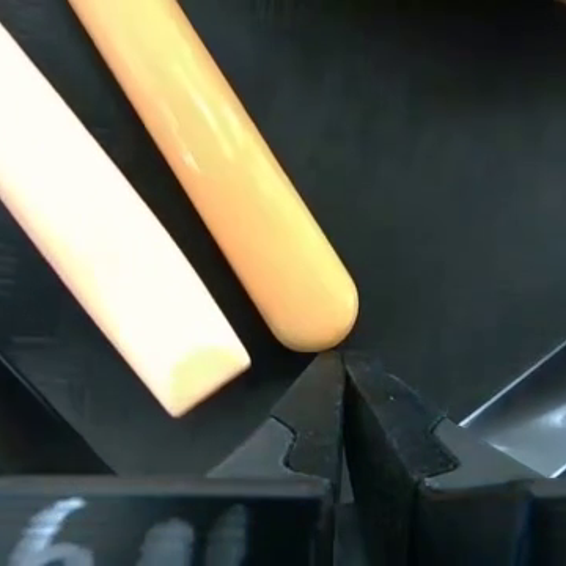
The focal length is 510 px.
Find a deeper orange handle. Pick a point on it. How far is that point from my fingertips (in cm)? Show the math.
Where the fingertips would meet: pixel (346, 377), depth: about 11.0 cm
Deeper orange handle: pixel (283, 258), depth: about 9.7 cm
Ahead = object depth - fingertip depth = 9.7 - 11.0 = -1.3 cm
Right of the fingertips: about -1.3 cm
Down from the fingertips: about -2.5 cm
Straight-line distance = sqrt(ahead^2 + right^2 + down^2) = sqrt((-1.3)^2 + (-1.3)^2 + (-2.5)^2) = 3.1 cm
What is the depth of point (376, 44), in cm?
10.3
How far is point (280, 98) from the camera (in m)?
0.10
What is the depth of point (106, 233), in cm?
8.6
